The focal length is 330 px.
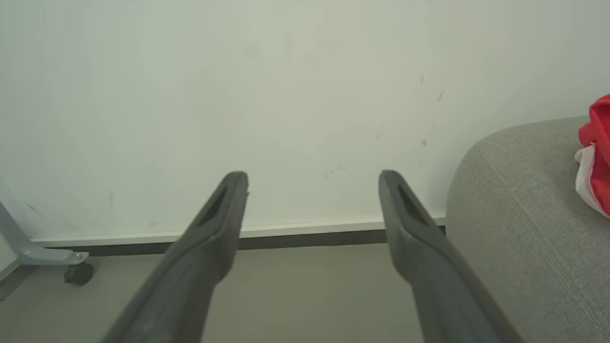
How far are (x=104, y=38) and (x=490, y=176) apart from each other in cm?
72.3

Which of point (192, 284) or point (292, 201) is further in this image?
point (292, 201)

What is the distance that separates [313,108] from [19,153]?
741mm

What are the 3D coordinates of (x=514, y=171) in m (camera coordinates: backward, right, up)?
(-0.384, 0.258, 0.000)

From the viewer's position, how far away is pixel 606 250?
252 mm

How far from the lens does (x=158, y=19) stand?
61.3cm

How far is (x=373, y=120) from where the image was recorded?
633 mm

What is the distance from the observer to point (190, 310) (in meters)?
0.074

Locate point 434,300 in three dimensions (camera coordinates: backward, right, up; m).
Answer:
(-0.069, 0.028, -0.028)

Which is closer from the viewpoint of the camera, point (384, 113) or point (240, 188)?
point (240, 188)

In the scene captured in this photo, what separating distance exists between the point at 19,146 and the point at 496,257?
102.6 centimetres

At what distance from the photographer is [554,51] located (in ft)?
1.702

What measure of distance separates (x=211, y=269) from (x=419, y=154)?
2.043 ft

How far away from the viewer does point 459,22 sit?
52.7 centimetres

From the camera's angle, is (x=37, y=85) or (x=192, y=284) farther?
(x=37, y=85)

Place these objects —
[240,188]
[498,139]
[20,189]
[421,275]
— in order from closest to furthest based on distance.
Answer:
[421,275], [240,188], [498,139], [20,189]

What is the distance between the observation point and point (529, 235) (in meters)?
0.316

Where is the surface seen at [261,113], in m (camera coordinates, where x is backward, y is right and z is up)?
(-0.667, -0.085, 0.117)

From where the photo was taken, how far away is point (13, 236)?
0.856 metres

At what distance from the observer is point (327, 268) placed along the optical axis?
29.28 inches

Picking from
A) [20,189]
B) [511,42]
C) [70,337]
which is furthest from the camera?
[20,189]

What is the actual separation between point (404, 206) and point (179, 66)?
0.654 m

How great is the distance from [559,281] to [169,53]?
0.689 metres
